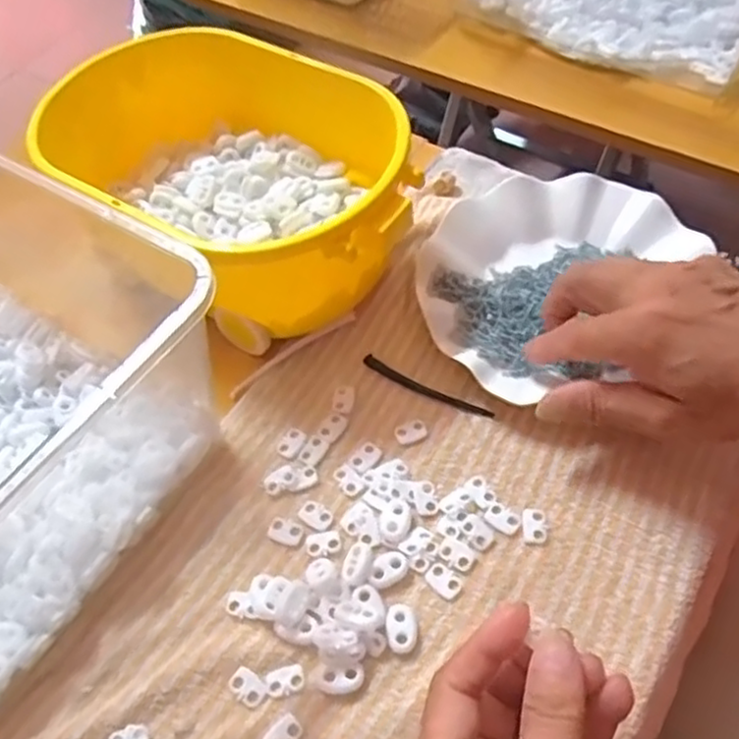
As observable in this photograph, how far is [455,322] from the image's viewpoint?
0.426 meters

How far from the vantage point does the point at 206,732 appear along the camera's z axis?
0.325m

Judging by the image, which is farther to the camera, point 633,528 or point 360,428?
point 360,428

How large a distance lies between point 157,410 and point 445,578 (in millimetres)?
182

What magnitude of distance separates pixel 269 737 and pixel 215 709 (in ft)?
0.099

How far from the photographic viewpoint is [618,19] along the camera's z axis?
607mm

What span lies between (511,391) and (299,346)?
138mm

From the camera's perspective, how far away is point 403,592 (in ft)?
1.168

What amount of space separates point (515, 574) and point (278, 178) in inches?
11.76

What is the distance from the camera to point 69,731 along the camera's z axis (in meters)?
0.326

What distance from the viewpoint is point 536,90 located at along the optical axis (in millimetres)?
587

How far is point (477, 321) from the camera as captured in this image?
0.427 meters

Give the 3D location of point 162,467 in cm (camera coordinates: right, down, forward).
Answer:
(-10.8, 5.1, 36.4)

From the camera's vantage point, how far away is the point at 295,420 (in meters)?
0.416

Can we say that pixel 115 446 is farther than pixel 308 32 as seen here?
No

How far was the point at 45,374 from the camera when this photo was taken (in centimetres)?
42.6

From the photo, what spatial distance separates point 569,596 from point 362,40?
1.735ft

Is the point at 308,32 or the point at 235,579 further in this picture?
the point at 308,32

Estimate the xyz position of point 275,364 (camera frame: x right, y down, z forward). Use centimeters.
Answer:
(-5.9, -0.3, 44.2)

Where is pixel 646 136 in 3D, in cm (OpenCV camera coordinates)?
(21.7, -18.3, 54.8)

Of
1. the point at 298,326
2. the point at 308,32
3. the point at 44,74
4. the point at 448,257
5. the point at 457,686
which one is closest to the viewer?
the point at 457,686

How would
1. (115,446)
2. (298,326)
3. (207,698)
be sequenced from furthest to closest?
(298,326) > (115,446) > (207,698)

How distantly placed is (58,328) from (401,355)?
0.709 feet
